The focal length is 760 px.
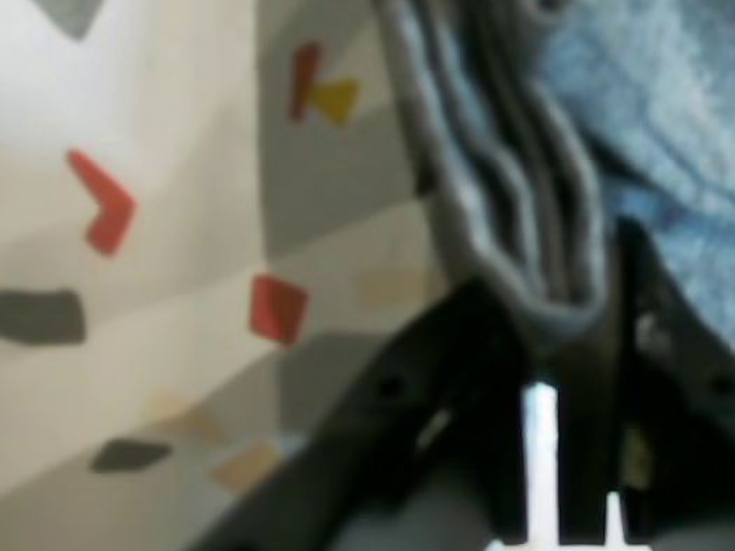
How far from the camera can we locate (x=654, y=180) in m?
0.116

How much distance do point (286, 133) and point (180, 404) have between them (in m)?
0.039

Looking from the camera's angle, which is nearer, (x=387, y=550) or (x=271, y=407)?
(x=387, y=550)

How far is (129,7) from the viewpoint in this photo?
10.5 cm

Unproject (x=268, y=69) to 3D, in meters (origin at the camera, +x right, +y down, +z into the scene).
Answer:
(-0.012, -0.028, 0.111)

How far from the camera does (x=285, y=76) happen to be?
0.111m

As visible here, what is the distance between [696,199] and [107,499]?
0.316 ft

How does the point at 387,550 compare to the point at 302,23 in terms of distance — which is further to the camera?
the point at 302,23

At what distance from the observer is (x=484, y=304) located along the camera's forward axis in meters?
0.102

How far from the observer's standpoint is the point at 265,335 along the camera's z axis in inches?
4.43

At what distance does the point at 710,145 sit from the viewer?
0.117m

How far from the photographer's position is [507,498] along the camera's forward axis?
0.344ft

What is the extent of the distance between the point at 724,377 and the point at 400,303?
0.049m

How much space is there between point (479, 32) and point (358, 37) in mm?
16

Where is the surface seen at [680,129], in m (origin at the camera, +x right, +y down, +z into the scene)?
(0.049, -0.023, 0.114)

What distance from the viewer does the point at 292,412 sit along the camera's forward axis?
11.3 centimetres

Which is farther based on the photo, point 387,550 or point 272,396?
point 272,396

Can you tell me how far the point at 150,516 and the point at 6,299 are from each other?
0.105ft

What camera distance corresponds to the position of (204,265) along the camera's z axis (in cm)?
11.0

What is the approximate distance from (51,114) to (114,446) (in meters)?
0.041

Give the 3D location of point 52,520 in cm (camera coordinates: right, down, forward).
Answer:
(-3.8, 3.1, 10.6)
